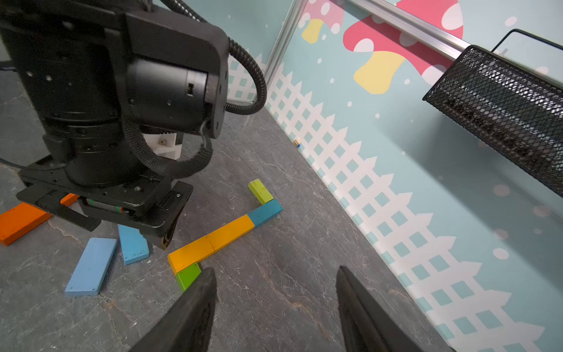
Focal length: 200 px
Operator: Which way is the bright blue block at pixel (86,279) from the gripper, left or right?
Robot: left
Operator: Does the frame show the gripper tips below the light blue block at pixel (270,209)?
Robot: yes
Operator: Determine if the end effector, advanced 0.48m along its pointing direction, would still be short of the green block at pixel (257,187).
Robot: no
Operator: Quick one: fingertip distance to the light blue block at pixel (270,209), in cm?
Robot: 34.4cm
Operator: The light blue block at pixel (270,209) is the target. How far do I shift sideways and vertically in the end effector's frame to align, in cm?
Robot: left by 1.7cm, then down by 17.9cm
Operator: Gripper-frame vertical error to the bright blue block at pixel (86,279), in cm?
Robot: down by 12.3cm
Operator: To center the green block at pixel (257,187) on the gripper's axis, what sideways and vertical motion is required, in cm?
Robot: left by 5.0cm, then down by 15.3cm
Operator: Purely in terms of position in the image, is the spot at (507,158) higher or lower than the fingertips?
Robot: higher
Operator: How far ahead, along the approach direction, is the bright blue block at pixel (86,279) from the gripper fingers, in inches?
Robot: 3.5in
